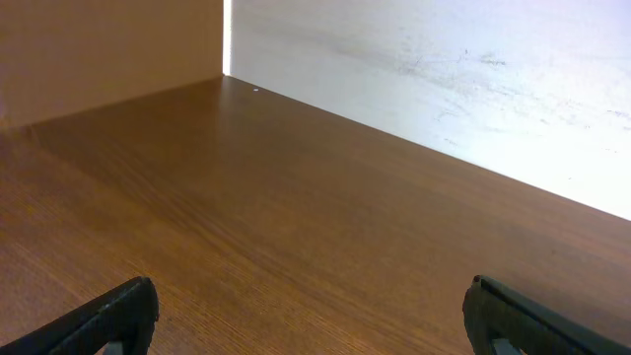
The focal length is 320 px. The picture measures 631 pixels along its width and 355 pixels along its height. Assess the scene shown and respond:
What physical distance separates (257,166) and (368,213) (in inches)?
6.46

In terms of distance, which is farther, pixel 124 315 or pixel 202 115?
pixel 202 115

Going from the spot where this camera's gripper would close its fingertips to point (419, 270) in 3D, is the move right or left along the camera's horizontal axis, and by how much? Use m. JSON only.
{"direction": "right", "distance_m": 0.106}

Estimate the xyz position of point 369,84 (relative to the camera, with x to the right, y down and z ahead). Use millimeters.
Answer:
(99, -179, 609)

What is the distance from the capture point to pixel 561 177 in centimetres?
52.1

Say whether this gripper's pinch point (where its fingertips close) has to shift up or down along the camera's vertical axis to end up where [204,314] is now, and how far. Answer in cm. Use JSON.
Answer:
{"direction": "down", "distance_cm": 7.2}

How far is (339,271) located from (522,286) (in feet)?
0.652

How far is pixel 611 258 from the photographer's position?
405mm

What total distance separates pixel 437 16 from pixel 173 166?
1.515ft

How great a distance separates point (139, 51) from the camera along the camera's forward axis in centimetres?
54.7

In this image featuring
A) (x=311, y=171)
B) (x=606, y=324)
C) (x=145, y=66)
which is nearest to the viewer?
(x=606, y=324)

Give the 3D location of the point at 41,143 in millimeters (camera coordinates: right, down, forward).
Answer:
(-347, -44, 399)

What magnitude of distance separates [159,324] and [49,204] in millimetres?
188

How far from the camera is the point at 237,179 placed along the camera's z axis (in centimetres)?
40.8

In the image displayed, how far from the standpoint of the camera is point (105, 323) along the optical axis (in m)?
0.072

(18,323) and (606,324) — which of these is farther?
(606,324)

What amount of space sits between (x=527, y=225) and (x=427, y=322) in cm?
25.9

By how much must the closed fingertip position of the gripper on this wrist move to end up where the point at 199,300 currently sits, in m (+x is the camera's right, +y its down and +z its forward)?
(-0.094, 0.065, 0.162)

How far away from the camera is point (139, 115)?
0.507m

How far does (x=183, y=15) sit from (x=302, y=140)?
0.344m

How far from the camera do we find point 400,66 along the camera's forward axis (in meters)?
0.569

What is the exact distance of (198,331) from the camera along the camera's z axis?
236mm

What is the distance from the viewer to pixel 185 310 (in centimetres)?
24.8

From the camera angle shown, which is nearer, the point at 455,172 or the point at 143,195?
the point at 143,195

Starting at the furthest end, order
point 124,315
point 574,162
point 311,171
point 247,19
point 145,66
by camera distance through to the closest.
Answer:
point 247,19 > point 145,66 > point 574,162 > point 311,171 > point 124,315

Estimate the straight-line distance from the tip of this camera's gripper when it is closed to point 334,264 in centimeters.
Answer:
22.8

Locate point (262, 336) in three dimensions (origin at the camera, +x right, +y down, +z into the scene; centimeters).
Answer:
(-4.1, 12.0, 24.1)
